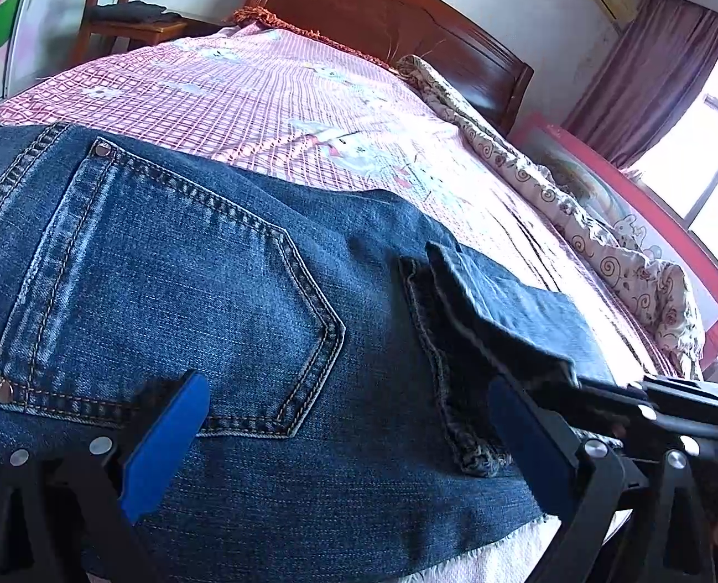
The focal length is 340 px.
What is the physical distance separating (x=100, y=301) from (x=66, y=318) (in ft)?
0.05

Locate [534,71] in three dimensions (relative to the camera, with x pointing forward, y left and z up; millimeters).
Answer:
(1778, -1244, 1519)

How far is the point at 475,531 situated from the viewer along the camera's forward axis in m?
0.11

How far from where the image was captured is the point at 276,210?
0.17 metres

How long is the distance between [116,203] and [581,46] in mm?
2951

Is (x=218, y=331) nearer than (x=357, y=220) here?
Yes

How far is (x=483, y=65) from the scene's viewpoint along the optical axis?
1.69 metres

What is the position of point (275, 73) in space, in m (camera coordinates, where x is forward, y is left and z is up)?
(0.549, 0.159, 0.422)

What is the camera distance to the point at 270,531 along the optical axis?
8.1cm

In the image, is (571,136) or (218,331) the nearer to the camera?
(218,331)

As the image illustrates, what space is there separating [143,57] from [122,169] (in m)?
0.39

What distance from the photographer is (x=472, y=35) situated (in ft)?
5.06

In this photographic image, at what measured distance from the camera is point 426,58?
5.252 ft

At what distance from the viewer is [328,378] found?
5.52 inches

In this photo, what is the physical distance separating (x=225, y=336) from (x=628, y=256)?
92.8cm

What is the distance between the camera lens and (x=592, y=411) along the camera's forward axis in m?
0.11

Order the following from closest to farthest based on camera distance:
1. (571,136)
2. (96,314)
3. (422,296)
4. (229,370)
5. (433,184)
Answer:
(96,314) → (229,370) → (422,296) → (433,184) → (571,136)

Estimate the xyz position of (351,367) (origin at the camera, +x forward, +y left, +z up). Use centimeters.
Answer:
(15.1, 0.3, -3.4)

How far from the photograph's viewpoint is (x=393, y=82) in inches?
45.65

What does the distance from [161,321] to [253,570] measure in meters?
0.09

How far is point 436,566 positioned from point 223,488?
8.5cm

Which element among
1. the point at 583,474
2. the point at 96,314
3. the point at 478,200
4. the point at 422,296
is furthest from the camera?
the point at 478,200
